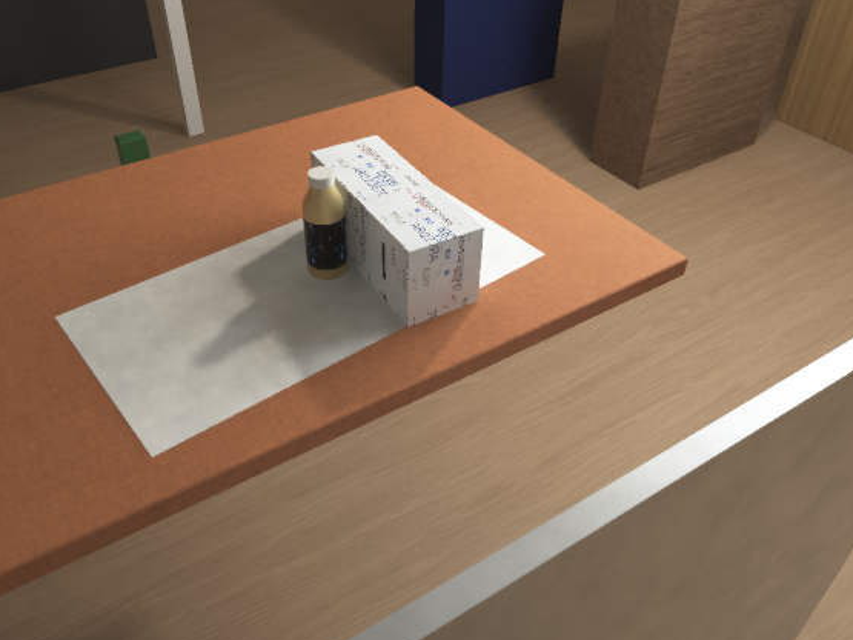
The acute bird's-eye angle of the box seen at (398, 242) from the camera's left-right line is 59 deg.
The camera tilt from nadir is 50 deg.
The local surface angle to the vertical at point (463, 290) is 0 deg.
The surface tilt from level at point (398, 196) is 0 deg.
